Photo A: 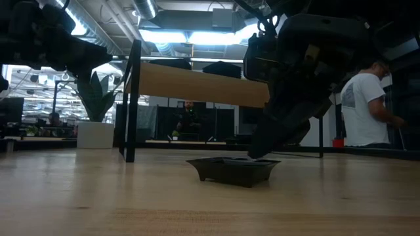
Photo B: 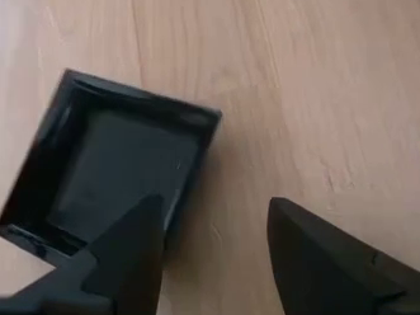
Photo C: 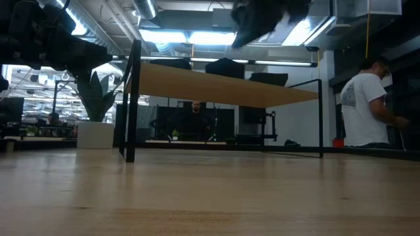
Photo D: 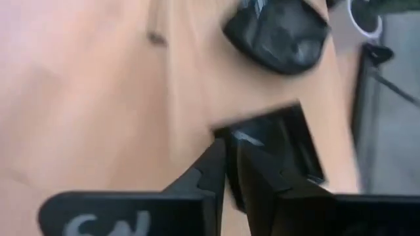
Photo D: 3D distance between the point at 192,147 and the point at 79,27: 0.254 metres.
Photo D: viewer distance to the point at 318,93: 0.237 metres.
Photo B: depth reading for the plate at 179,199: 0.124 metres.
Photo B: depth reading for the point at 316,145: 0.131 metres.
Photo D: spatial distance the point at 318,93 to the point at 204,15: 0.148 metres.
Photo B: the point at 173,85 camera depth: 0.150 metres.
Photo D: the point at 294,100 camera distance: 0.224 metres.
